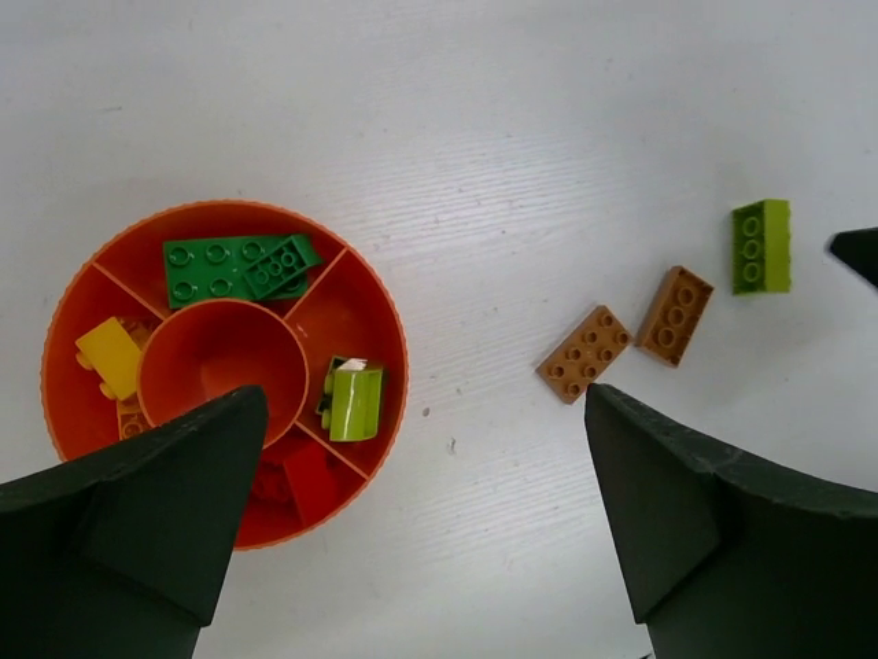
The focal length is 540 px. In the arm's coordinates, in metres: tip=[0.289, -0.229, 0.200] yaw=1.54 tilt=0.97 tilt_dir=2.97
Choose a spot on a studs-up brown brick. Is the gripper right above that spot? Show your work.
Studs-up brown brick: pixel (598, 339)
Spot straight below the gripper: (385, 386)
Gap right in the picture: about 0.148 m
Gap up in the picture: about 0.028 m
Picture right, in the arm's axes = (cos(yaw), sin(yaw)) = (cos(1.54), sin(1.54)) = (0.031, 1.000)
Picture up, in the arm's axes = (-sin(yaw), cos(yaw)) = (-1.000, 0.031)
Move = gap right * picture right + gap up * picture up = 0.148 * (0.031, 1.000) + 0.028 * (-1.000, 0.031) = (-0.023, 0.149) m
New position = tip + move = (0.289, -0.229) + (-0.023, 0.149) = (0.266, -0.080) m
Distance to move = sqrt((-0.023)^2 + 0.149^2) = 0.151 m
Lined up (within 0.02 m)? 0.151 >= 0.02, so no
